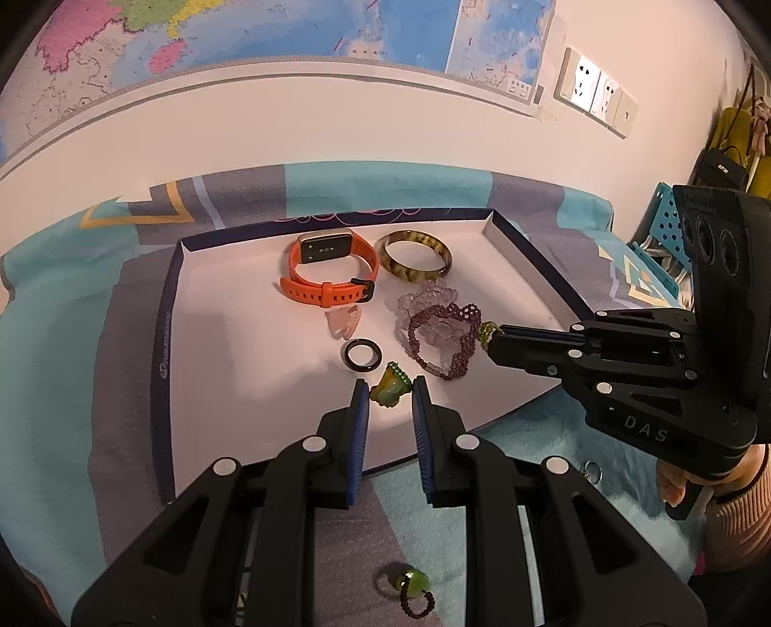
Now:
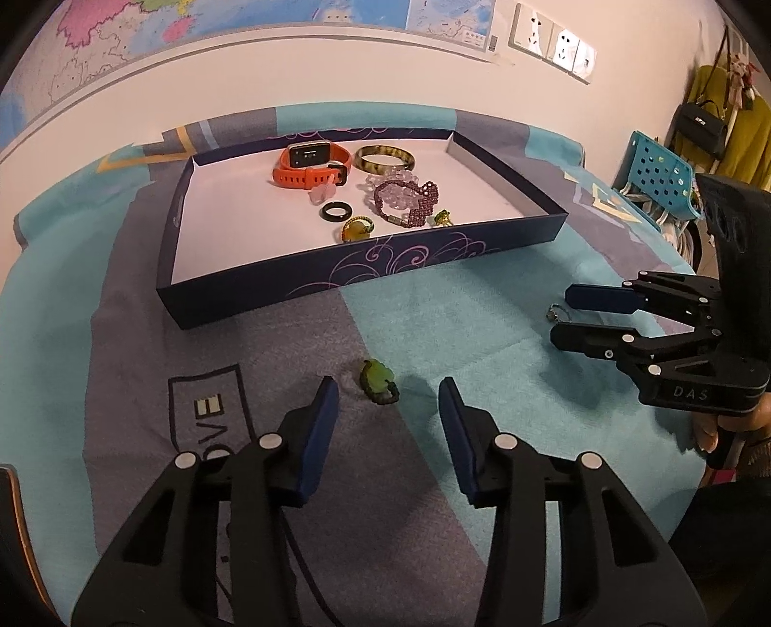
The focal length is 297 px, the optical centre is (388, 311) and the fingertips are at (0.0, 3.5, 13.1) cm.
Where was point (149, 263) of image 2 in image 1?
[139, 413]
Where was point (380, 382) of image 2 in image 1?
[417, 592]
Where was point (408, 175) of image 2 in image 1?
[447, 293]
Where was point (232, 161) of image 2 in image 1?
[231, 247]
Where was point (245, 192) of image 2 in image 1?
[248, 301]
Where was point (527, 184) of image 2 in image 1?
[570, 292]
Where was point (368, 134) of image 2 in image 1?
[398, 217]
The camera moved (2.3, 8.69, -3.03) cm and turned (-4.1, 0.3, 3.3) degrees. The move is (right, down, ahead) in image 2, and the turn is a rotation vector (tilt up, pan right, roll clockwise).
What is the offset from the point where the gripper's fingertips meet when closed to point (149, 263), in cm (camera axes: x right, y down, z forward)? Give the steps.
Match in image 1: (139, 413)
Lens distortion: too large to triangulate
Depth by eye ≈ 15.6 cm
Right of the camera ≈ -16.8 cm
Down from the camera ≈ -3.4 cm
Offset = (right, down, depth) − fingertips = (-16.8, -3.4, 15.6) − (0.0, 3.5, 13.1) = (-16.8, -6.9, 2.5) cm
Would the fingertips close on that exact spot? no
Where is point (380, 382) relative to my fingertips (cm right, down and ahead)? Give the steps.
Match in image 1: (417, 592)
Lens distortion: too large to triangulate
Depth by eye ≈ 12.6 cm
Right of the camera = (x − centre x) × depth ÷ focal length = (380 − 388) × 12.6 ÷ 297 = -0.3 cm
Down from the camera = (y − centre y) × depth ÷ focal length = (382 − 311) × 12.6 ÷ 297 = 3.0 cm
Offset = (right, down, depth) − fingertips = (-0.3, 3.0, 12.6) − (0.0, 3.5, 13.1) = (-0.3, -0.5, -0.5) cm
Would the fingertips close on that exact spot? yes
